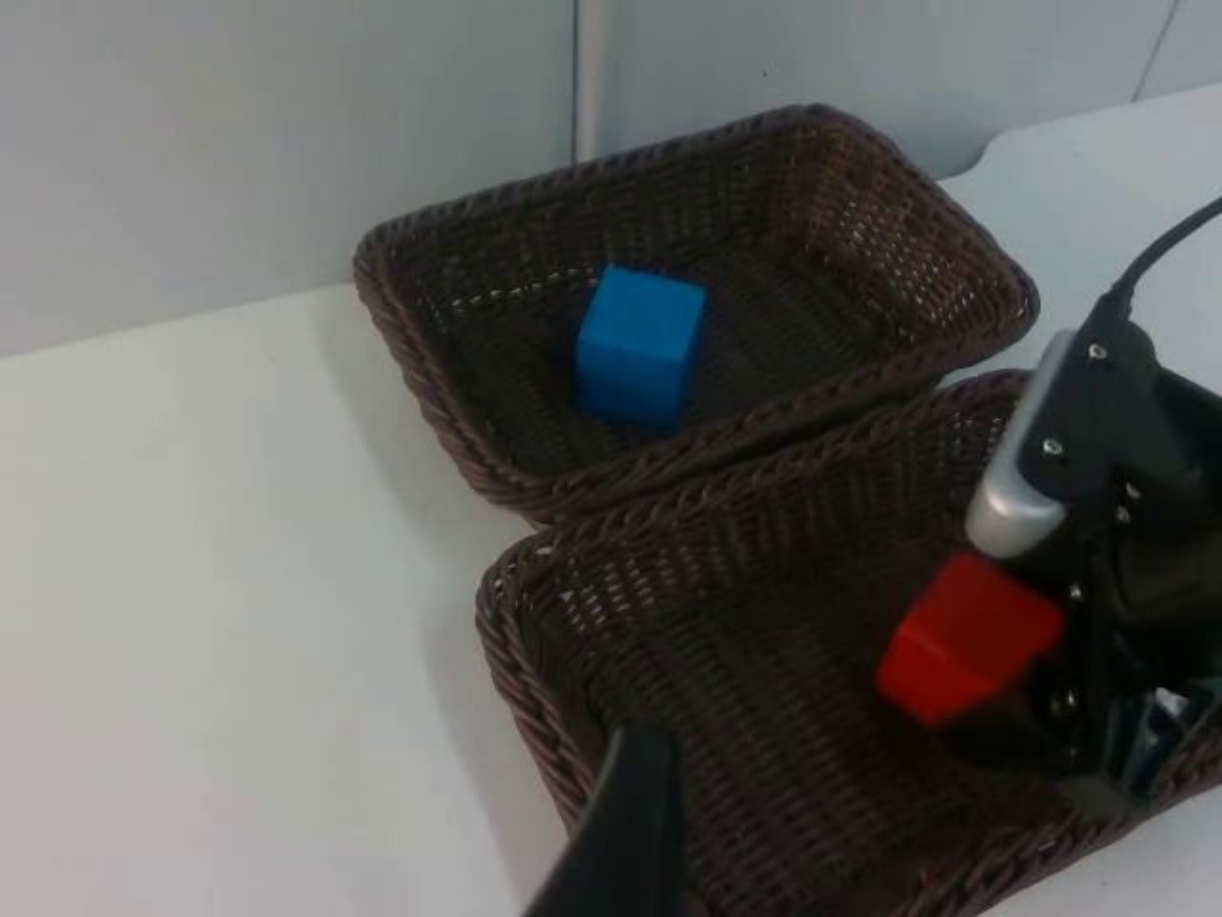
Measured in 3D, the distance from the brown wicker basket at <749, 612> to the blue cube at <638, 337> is 13.3 centimetres.
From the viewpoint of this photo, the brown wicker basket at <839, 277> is 64.0 centimetres away.
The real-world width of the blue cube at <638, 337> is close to 5.4 centimetres.
